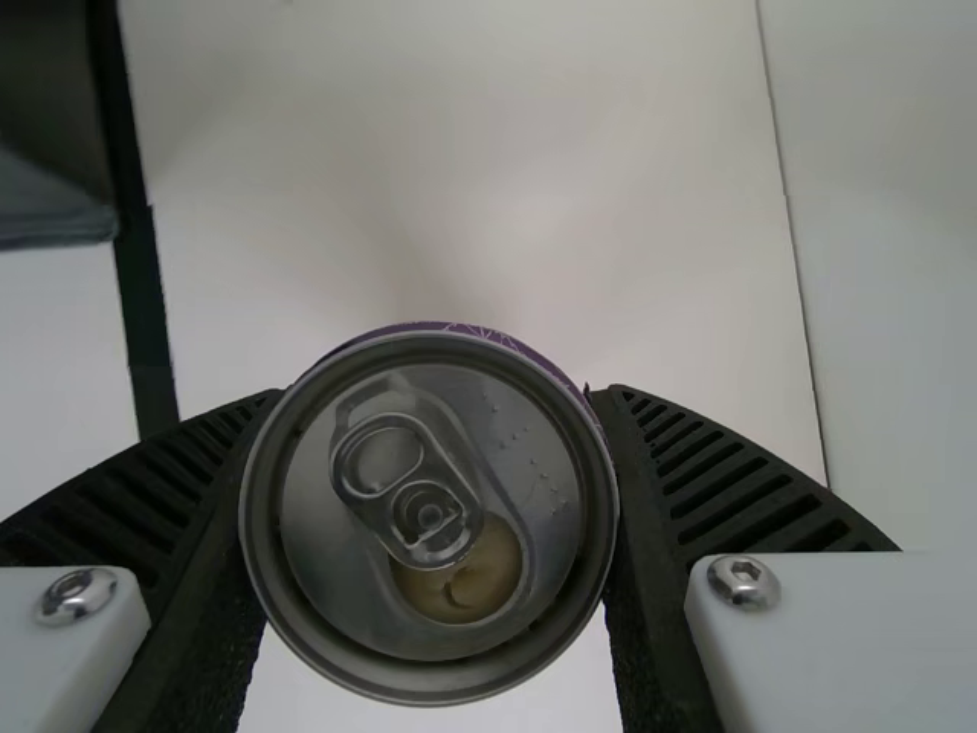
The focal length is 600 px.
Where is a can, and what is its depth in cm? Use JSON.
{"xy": [429, 492], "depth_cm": 8.4}
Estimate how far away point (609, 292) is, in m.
0.27
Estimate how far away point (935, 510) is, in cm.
25.2
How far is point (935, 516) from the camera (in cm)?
25.2
